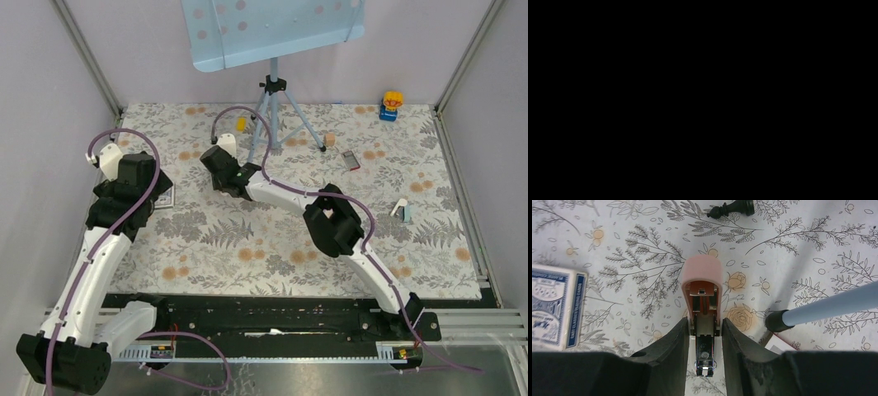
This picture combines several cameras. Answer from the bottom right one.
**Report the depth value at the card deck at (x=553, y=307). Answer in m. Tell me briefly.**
The estimated depth of the card deck at (x=553, y=307) from the camera is 0.192 meters.

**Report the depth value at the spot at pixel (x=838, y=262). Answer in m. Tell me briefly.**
The estimated depth of the spot at pixel (x=838, y=262) from the camera is 0.170 meters.

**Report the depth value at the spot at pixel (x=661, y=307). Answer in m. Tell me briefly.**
The estimated depth of the spot at pixel (x=661, y=307) from the camera is 0.195 meters.

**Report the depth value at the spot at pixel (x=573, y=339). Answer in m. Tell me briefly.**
The estimated depth of the spot at pixel (x=573, y=339) from the camera is 0.200 meters.

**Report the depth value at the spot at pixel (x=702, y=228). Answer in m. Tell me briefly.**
The estimated depth of the spot at pixel (x=702, y=228) from the camera is 0.189 meters.

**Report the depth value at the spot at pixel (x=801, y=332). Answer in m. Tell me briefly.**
The estimated depth of the spot at pixel (x=801, y=332) from the camera is 0.175 meters.

